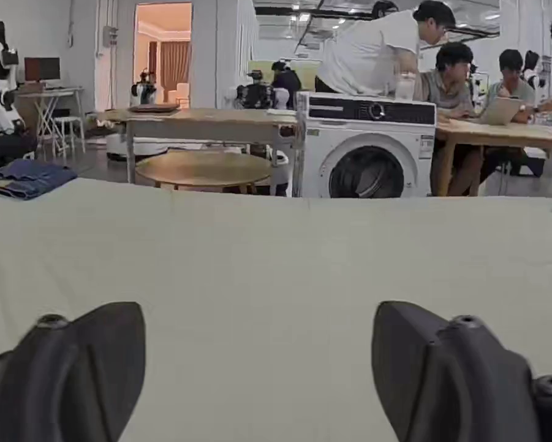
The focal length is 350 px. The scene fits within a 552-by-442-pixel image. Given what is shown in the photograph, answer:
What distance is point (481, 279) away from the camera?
56.3cm

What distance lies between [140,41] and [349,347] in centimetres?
675.5

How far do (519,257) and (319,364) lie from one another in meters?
0.517

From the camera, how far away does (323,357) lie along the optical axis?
40.2 cm

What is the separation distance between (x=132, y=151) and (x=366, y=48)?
1.384m

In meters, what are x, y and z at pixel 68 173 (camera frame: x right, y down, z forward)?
(-0.640, -0.125, 0.950)

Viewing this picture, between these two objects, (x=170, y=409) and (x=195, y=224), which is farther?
(x=195, y=224)

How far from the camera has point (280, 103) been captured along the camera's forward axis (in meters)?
2.668

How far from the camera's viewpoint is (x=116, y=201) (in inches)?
32.80

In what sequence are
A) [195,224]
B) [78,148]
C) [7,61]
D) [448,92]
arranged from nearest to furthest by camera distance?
[195,224], [448,92], [7,61], [78,148]

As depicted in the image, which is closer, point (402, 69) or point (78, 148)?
point (402, 69)

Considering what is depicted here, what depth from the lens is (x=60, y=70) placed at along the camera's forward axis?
15.690 feet

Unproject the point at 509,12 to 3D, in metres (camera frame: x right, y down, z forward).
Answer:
(4.528, -3.612, 4.792)

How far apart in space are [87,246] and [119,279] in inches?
5.50

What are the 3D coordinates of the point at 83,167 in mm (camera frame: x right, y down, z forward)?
(-1951, -478, 3160)

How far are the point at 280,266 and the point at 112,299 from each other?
283 millimetres

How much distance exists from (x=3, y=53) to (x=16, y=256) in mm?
3338

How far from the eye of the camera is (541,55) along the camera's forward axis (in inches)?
184.54

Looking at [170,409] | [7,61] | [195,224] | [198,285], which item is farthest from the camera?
[7,61]

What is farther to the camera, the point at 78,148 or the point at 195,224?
the point at 78,148

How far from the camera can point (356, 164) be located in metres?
1.488

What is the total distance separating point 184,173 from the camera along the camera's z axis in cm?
165.5

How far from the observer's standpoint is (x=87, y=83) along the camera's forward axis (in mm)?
4926
